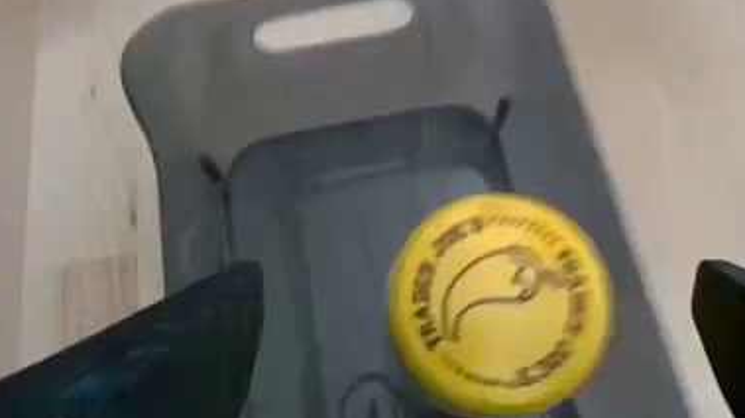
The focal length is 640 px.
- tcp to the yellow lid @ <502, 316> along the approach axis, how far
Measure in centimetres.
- Roughly 1.9 cm.
